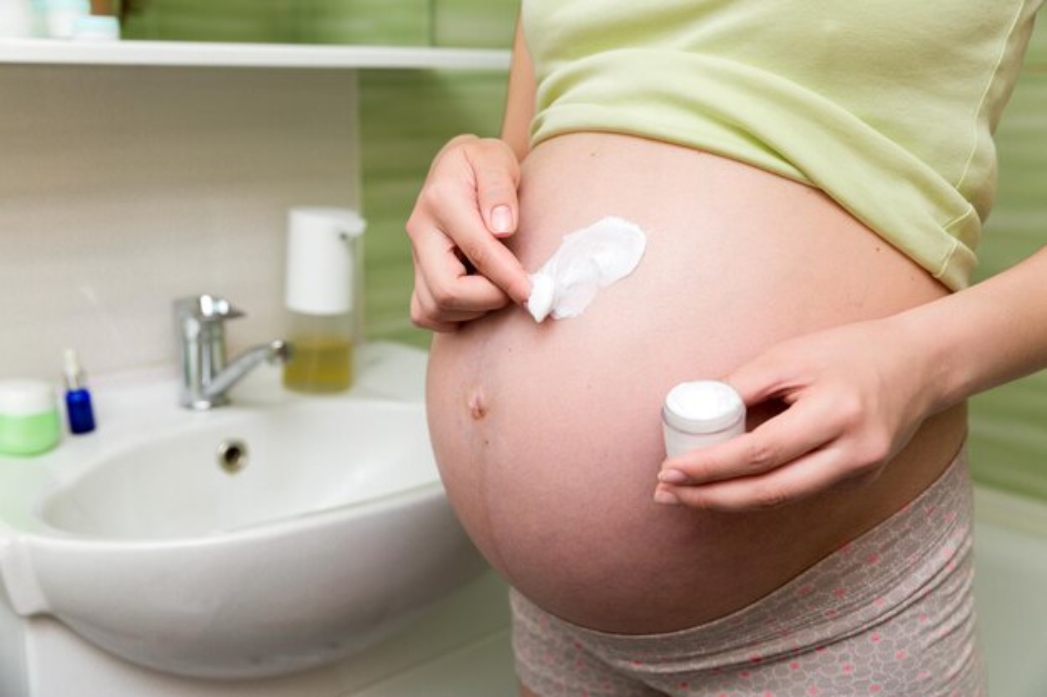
The dispenser pump has a width of seven centimetres.
Measured end to end, the small blue bottle is approximately eight centimetres.
The bathroom sink @ <251, 473> and the small blue bottle @ <77, 396> are nineteen centimetres apart.
At its longest, the dispenser pump measures roughly nineteen centimetres.
